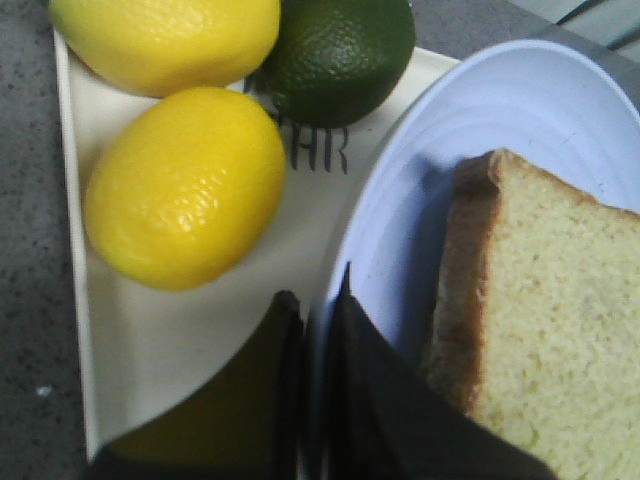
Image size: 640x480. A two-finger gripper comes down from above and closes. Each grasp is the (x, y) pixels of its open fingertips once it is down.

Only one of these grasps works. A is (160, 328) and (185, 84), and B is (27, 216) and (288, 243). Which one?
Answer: B

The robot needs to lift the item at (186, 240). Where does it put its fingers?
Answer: [[96, 105], [256, 280]]

